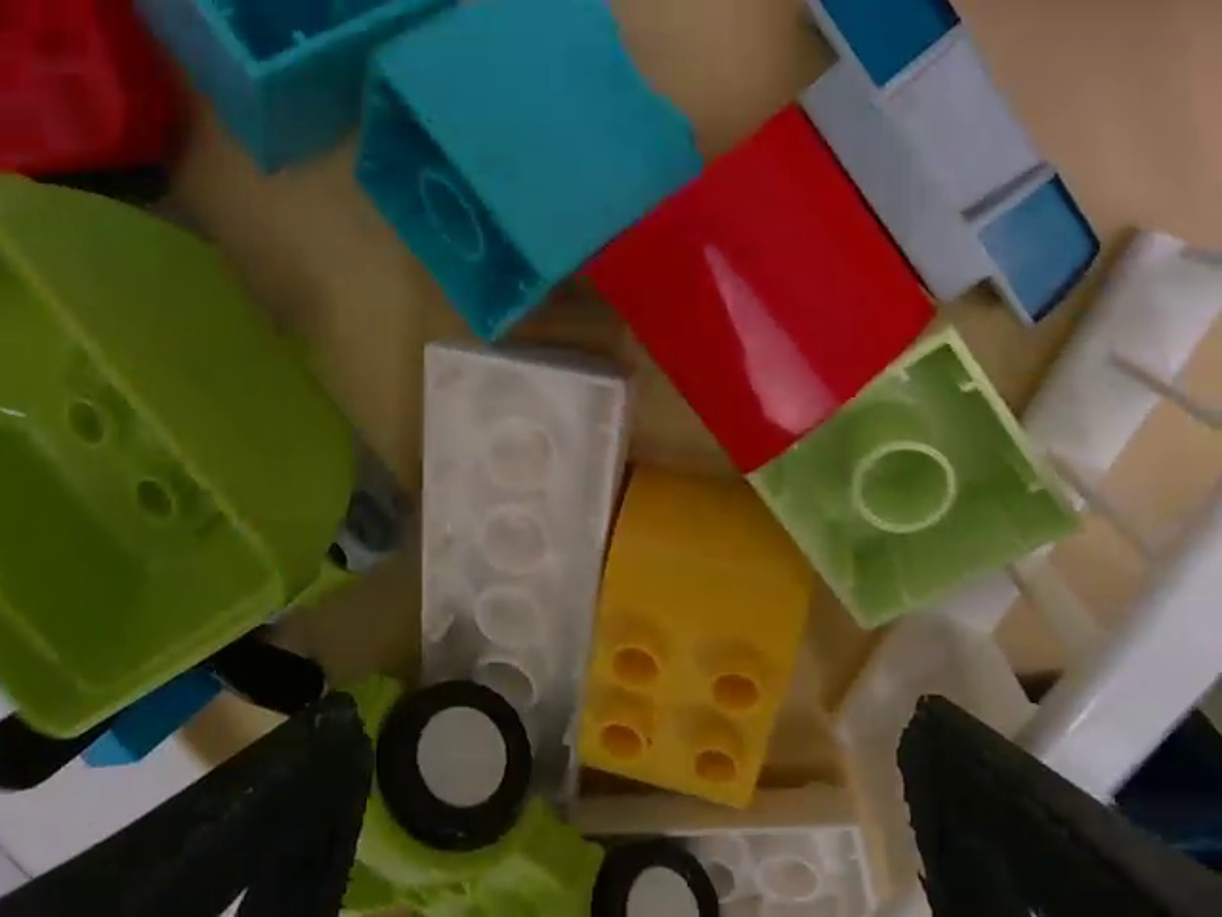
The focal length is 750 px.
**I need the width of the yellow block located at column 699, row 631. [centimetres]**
3.1

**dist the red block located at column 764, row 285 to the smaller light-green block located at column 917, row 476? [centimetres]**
3.4

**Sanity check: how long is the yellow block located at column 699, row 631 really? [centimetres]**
5.6

